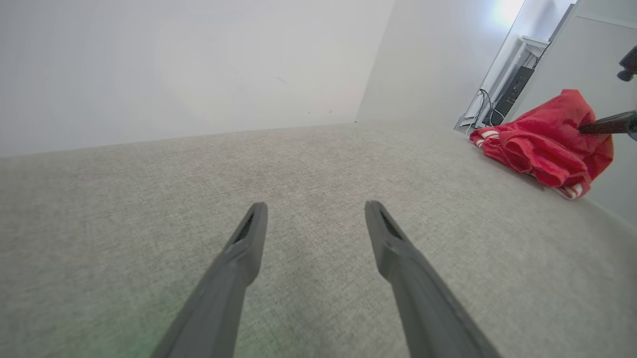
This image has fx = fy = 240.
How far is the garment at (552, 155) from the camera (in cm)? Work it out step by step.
Real size ≈ 13.6 cm
Opposite edges: (523, 114), (582, 195)
Apparent size = √((582 − 523)² + (195 − 114)²) = 100 px
Distance = focal length × real size ÷ apparent size = 240 × 13.6 ÷ 100 = 32.6 cm
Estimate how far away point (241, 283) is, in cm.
7.5
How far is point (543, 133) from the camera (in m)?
0.34
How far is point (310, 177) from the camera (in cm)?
19.6
